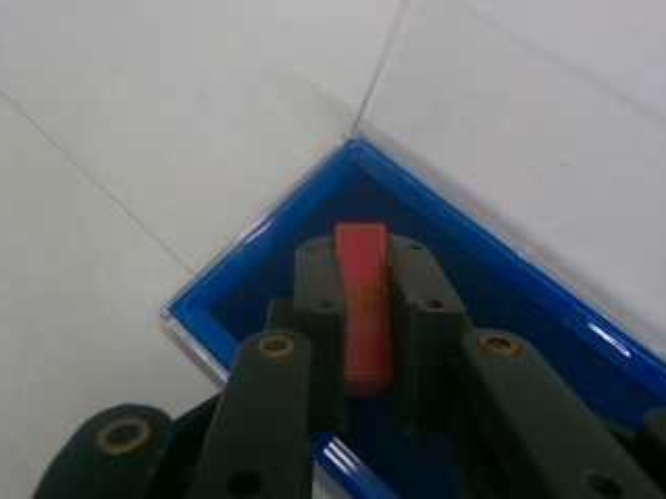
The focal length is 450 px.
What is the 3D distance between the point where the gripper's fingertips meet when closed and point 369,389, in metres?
0.03

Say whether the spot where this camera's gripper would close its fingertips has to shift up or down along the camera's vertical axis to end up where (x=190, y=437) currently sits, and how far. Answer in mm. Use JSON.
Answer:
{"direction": "down", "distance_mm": 20}

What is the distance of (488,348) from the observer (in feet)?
0.23

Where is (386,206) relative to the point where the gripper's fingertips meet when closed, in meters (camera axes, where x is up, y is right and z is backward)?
(0.020, 0.012, -0.032)

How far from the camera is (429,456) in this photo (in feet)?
0.38

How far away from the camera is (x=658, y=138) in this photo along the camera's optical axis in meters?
0.18

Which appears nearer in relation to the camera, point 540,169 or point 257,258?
point 257,258

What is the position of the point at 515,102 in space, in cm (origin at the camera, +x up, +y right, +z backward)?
(5.8, 7.2, -18.1)

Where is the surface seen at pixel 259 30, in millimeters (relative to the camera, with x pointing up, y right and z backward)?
(94, -32, -192)

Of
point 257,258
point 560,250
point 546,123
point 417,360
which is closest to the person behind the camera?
point 417,360

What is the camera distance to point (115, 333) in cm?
14.0

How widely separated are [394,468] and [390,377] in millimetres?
40

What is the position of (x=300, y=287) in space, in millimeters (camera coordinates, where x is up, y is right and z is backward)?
(-7, -6, -85)

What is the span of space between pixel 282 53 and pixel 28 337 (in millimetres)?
142

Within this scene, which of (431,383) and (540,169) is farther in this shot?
(540,169)

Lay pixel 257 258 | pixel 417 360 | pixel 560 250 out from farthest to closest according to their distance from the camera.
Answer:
pixel 560 250, pixel 257 258, pixel 417 360

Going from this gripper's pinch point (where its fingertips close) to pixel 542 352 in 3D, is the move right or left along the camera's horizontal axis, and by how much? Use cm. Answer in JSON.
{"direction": "right", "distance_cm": 5.4}

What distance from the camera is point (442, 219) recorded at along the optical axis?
0.14 meters

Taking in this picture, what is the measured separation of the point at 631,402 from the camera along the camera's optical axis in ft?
0.41

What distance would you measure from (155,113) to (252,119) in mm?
38

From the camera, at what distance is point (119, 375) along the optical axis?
0.14 meters

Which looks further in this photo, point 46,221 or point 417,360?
point 46,221

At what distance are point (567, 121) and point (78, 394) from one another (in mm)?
198

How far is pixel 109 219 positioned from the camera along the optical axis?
15.5cm

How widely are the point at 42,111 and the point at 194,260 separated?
0.09 m

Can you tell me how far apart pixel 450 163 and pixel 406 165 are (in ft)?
0.05

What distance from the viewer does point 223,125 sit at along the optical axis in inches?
6.78
